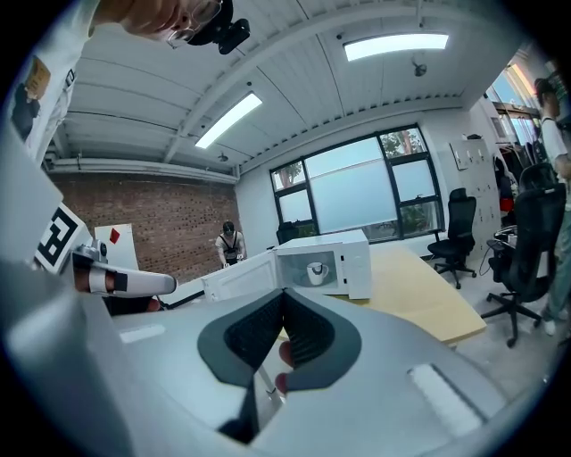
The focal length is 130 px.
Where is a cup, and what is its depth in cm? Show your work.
Position in the image: (316, 271)
Edge pixels: (317, 261), (317, 286)
Size in pixels = 286 - 261 = 25 px
True size: about 12.0 cm
Distance from the camera = focal length * true size / size in pixels = 130 * 12.0 / 25 = 62.4 cm
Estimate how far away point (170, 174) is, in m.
2.117
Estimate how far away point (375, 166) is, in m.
2.204
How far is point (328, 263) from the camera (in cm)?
71.5
